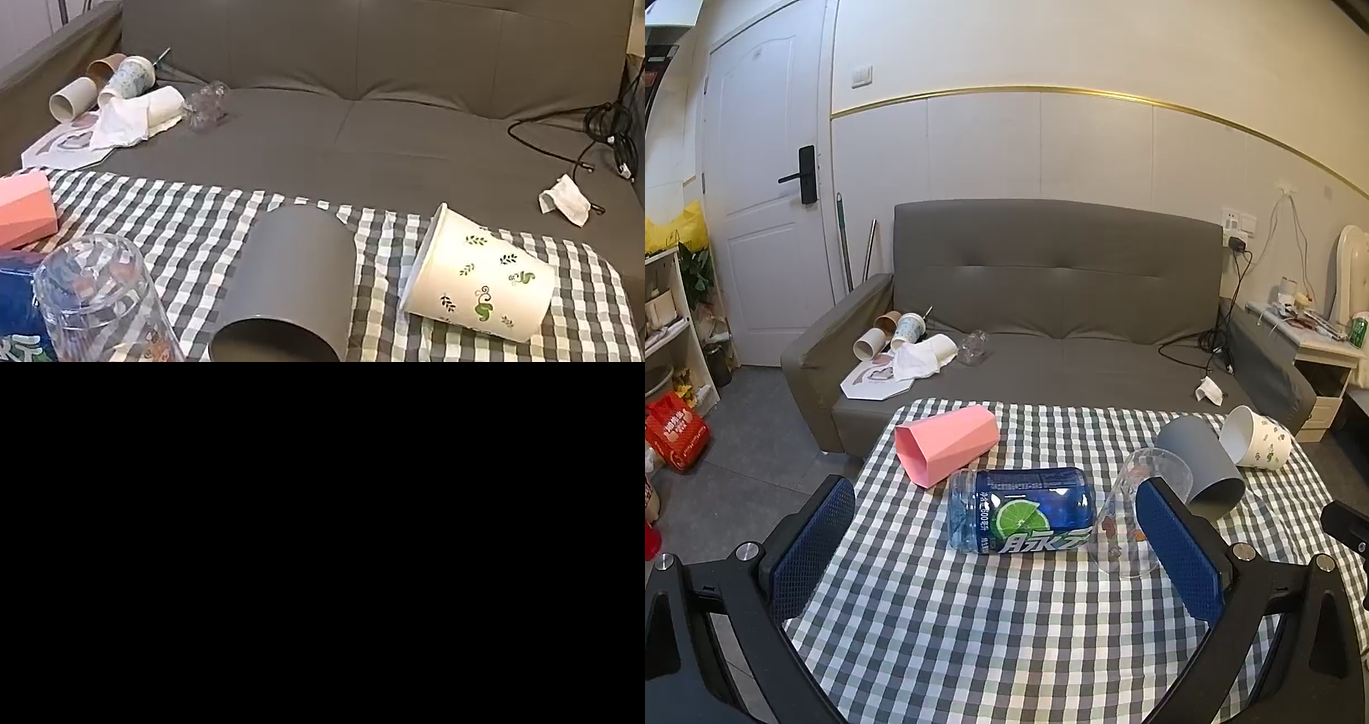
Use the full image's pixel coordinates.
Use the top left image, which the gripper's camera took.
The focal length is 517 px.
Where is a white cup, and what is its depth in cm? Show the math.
Pixel: (480, 284)
Opposite edges: (464, 328), (500, 238)
Apparent span = √((500 - 464)² + (328 - 238)²) = 97 px
Real span ≈ 5.6 cm
Depth = focal length · real span / apparent span = 517 · 5.6 / 97 = 29.8 cm
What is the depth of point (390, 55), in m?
1.02
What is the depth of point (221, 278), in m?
0.35
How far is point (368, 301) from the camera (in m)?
0.33
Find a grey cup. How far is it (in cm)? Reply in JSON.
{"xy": [288, 317], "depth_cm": 23.9}
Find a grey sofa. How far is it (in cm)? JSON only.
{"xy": [376, 13], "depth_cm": 98.5}
